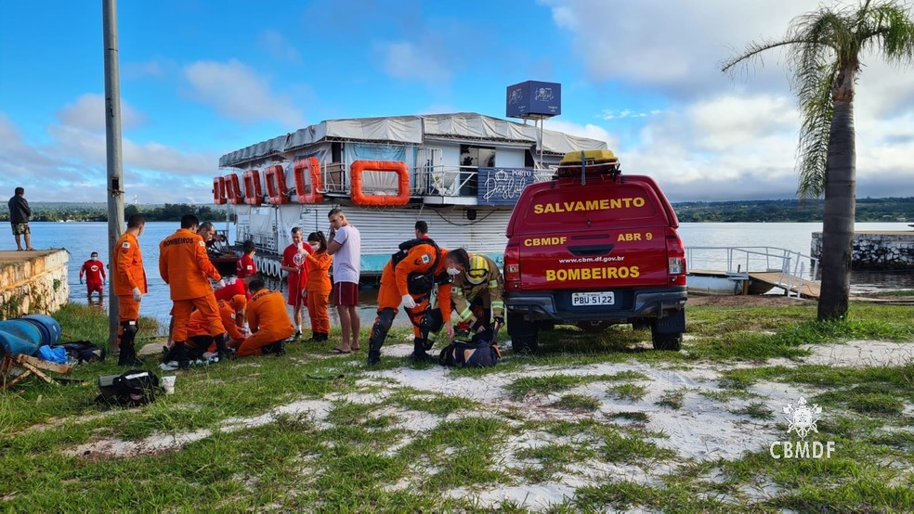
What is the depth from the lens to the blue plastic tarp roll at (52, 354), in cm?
626.6
